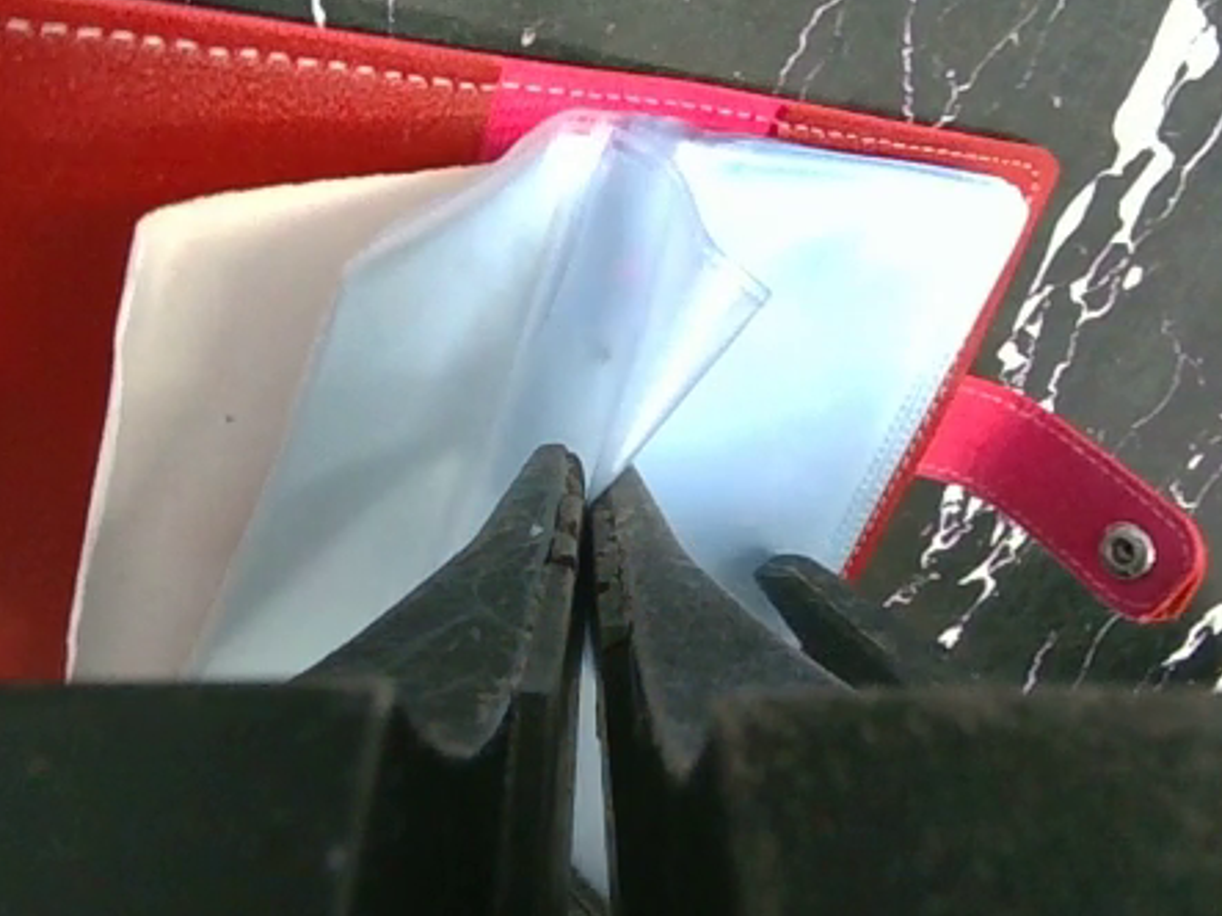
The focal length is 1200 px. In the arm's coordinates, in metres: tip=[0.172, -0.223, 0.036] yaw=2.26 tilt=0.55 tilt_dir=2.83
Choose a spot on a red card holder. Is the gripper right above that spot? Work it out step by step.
Red card holder: at (92, 106)
Going straight down, the gripper lands at: (511, 385)
Offset right in the picture ≈ -0.044 m
Offset up in the picture ≈ 0.050 m
Picture right, in the arm's axes = (cos(yaw), sin(yaw)) = (cos(2.26), sin(2.26)) = (-0.636, 0.772)
Picture up, in the arm's axes = (-sin(yaw), cos(yaw)) = (-0.772, -0.636)
Move = offset right × picture right + offset up × picture up = -0.044 × (-0.636, 0.772) + 0.050 × (-0.772, -0.636) = (-0.011, -0.066) m
Goal = tip + move = (0.172, -0.223) + (-0.011, -0.066) = (0.161, -0.289) m
Distance to move = √((-0.011)² + (-0.066)²) = 0.067 m
Lined up (within 0.02 m)? 0.067 ≥ 0.02, so no
